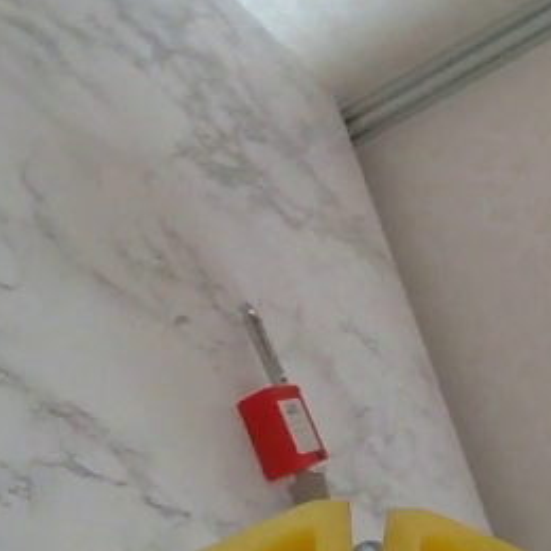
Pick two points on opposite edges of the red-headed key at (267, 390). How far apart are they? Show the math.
Real size ≈ 2.8 cm
Opposite edges: (237, 403), (286, 383)
Size in the image = √((286 - 237)² + (403 - 383)²) = 53 px
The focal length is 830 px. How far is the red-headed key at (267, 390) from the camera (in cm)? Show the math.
Distance = focal length × real size / size in the image = 830 × 2.8 / 53 = 43.8 cm
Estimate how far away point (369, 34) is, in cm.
86.8
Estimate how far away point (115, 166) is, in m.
0.432
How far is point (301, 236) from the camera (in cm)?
63.9
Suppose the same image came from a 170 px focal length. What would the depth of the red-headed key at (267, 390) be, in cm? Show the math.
Distance = focal length × real size / size in the image = 170 × 2.8 / 53 = 9.0 cm
